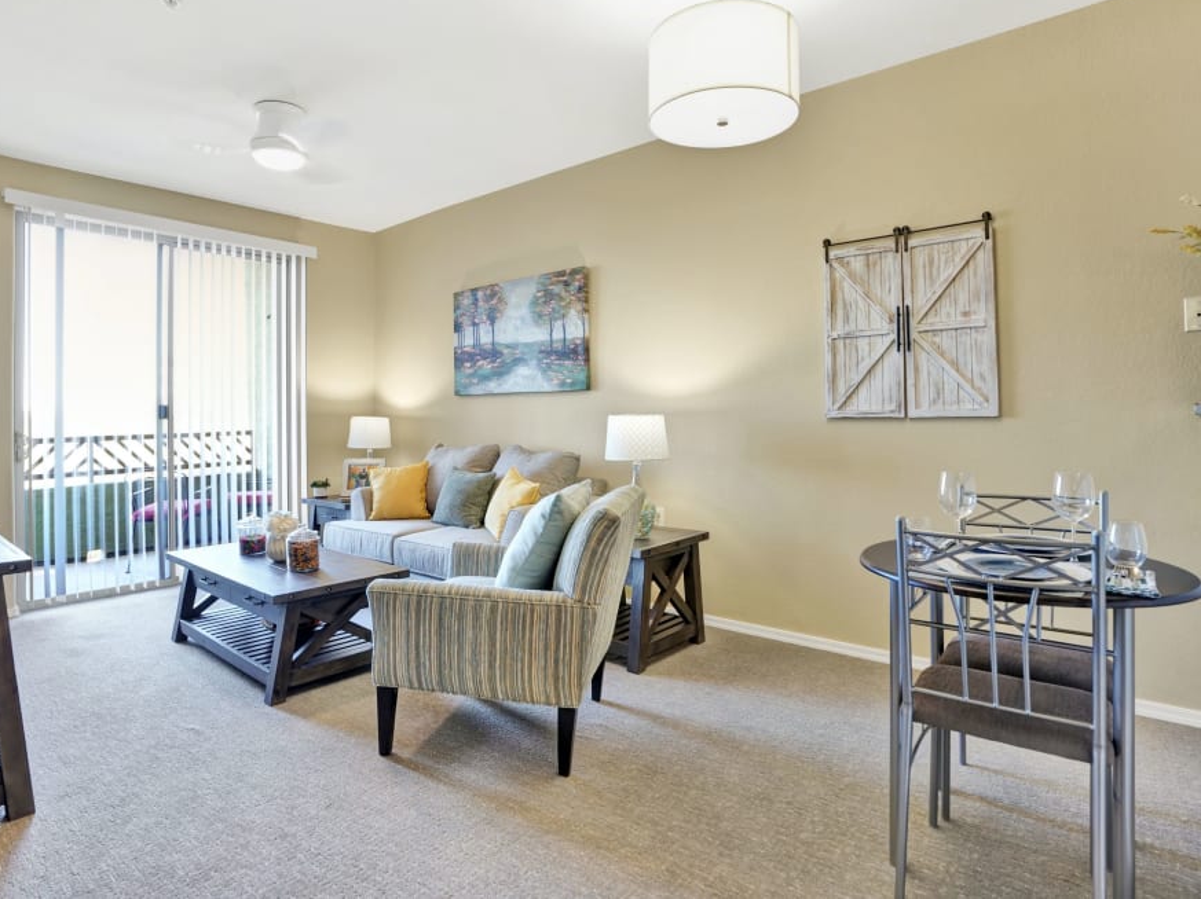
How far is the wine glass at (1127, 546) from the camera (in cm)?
170.0
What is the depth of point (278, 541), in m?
3.342
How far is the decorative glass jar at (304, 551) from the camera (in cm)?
317.8
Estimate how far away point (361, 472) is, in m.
5.383
